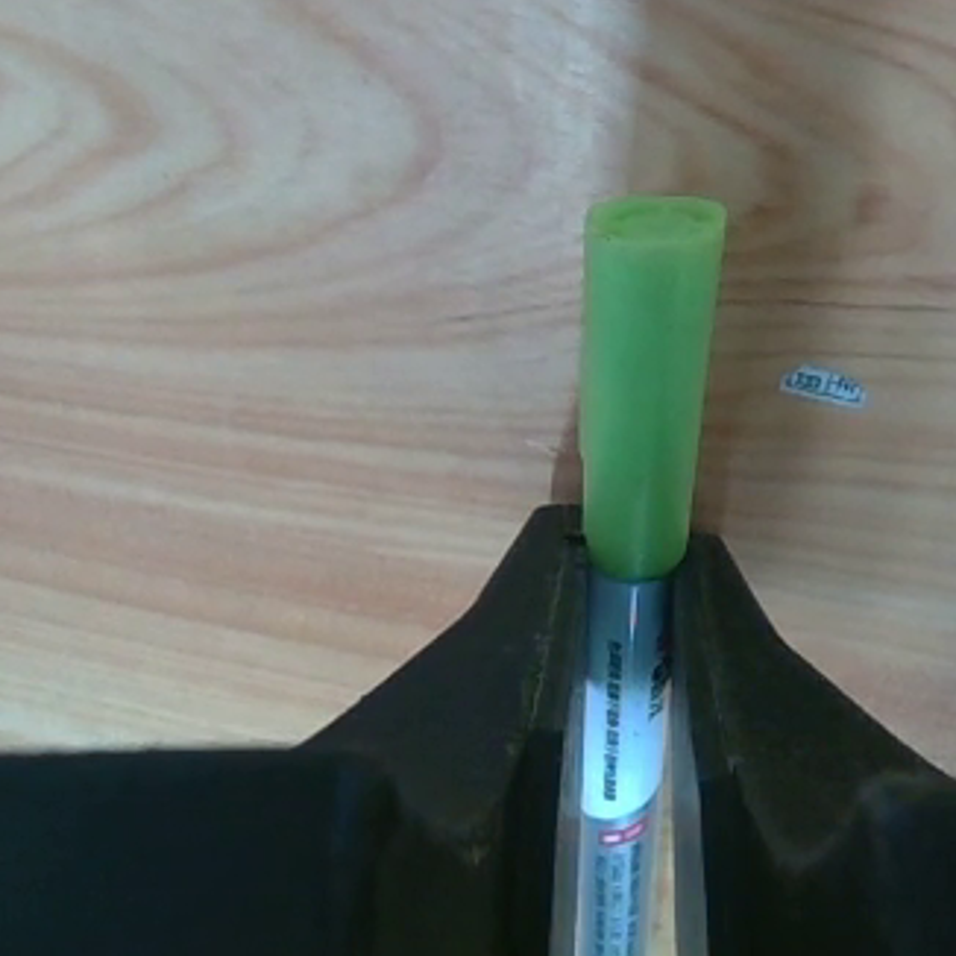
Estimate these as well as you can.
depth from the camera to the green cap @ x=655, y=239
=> The depth is 10.5 cm.
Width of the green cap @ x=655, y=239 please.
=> Something like 1.1 cm.
